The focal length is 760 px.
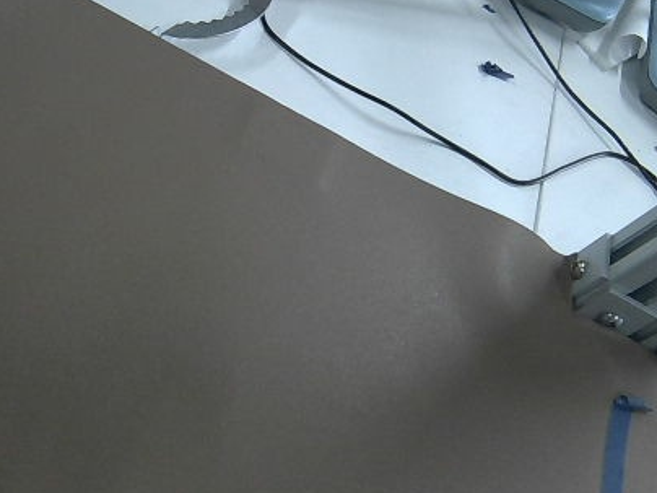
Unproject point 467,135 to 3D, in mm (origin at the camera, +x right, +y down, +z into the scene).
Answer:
(99, -79, 548)

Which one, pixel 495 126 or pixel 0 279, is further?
pixel 495 126

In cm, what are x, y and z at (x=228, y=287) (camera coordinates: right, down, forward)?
(-3.8, 1.5, 28.5)

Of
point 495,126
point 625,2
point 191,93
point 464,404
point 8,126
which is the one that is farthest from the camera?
point 625,2

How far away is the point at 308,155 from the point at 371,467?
0.136 m

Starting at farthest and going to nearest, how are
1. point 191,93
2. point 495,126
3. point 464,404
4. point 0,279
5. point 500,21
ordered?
point 500,21, point 495,126, point 191,93, point 464,404, point 0,279

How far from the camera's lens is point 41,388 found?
23.8cm

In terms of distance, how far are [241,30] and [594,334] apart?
29.8 cm

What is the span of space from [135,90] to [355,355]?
0.142m

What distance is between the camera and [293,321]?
0.290m

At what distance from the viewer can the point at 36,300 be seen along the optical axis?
0.251 meters

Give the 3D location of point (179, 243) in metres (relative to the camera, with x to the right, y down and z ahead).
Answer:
(-0.057, -0.001, 0.285)

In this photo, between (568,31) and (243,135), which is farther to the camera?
(568,31)

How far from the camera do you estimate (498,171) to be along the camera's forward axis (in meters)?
0.541

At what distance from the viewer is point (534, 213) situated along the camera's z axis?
0.537 meters

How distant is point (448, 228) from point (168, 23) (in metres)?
0.247

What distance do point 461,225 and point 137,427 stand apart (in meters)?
0.176

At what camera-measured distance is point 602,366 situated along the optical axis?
34.4 centimetres

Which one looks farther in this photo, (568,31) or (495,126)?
(568,31)

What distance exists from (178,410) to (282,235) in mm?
86

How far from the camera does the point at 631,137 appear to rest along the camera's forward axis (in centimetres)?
63.3

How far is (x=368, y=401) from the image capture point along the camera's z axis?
0.286 metres

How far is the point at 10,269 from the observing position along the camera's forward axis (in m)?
0.252
